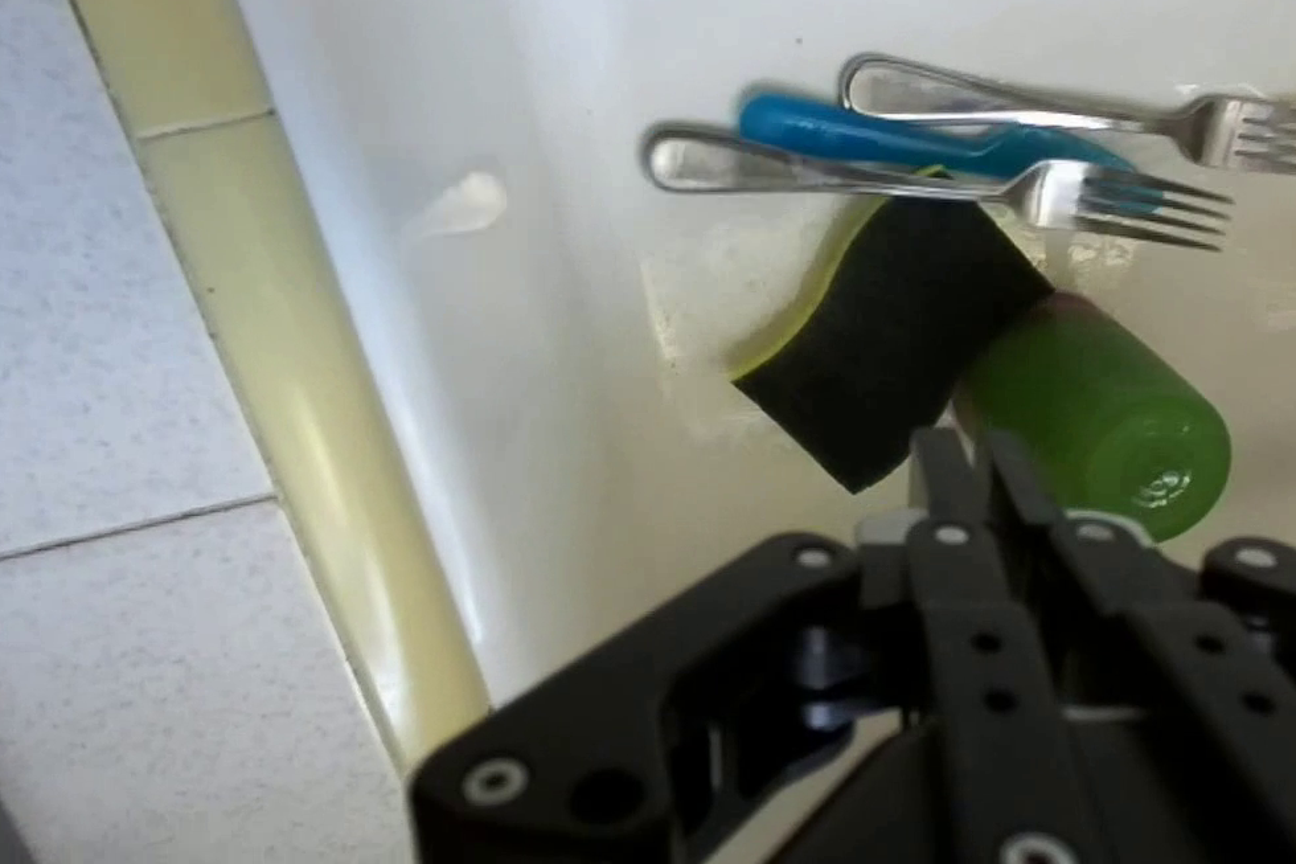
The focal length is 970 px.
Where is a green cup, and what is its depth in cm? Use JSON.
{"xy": [1099, 400], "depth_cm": 31.4}
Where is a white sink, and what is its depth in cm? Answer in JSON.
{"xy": [557, 439], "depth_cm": 31.1}
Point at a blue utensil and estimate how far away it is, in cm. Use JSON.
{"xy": [914, 146], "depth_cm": 36.5}
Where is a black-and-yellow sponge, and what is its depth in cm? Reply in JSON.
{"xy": [899, 335], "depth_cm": 39.1}
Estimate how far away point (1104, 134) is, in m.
0.378
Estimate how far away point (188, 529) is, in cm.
20.3
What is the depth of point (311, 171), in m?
0.201
